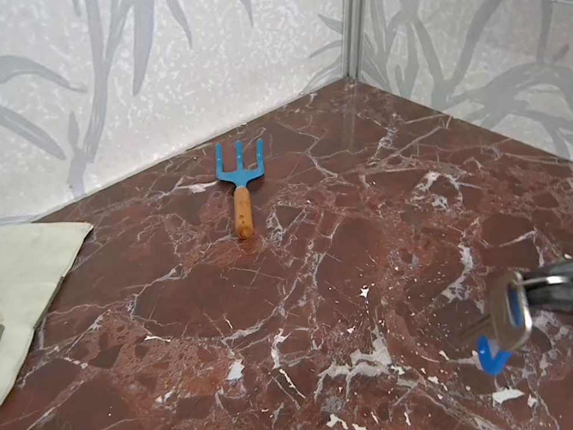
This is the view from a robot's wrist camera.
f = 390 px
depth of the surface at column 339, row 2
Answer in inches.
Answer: About 32.5 inches.
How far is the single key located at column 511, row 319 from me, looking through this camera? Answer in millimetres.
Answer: The single key located at column 511, row 319 sits about 130 millimetres away.
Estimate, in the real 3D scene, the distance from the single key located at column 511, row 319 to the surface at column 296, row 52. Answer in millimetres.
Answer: Straight line: 751 millimetres.
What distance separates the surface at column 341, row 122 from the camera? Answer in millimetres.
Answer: Roughly 707 millimetres from the viewpoint.
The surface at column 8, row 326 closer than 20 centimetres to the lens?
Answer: No
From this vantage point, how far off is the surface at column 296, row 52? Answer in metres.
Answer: Depth: 0.800 metres.
